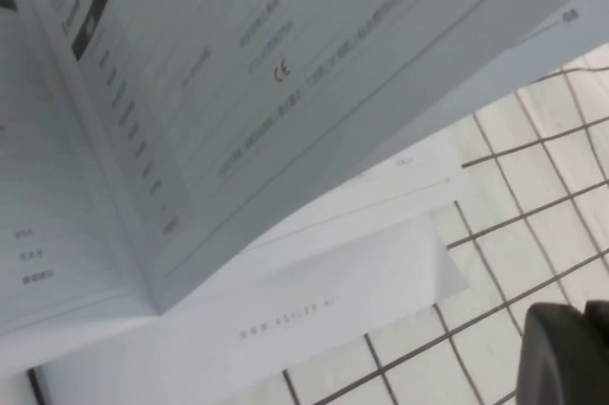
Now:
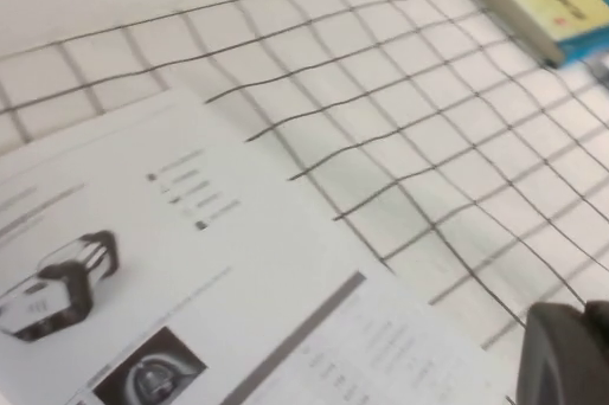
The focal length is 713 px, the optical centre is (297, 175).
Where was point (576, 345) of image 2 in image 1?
on the gripper
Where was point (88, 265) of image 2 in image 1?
out of view
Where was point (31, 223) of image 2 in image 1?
out of view
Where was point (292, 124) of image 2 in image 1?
out of view
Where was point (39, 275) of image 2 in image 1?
out of view
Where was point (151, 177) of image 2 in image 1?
out of view
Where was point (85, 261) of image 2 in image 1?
out of view
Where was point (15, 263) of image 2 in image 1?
out of view
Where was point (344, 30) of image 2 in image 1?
out of view
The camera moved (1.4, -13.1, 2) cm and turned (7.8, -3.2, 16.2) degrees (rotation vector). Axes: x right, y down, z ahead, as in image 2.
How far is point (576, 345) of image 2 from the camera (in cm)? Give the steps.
In image 1: it moves with the camera, so can't triangulate
Depth by eye ≈ 9.4 cm
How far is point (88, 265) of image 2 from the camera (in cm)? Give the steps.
In image 1: out of view, so can't triangulate
Depth by eye ≈ 37.2 cm
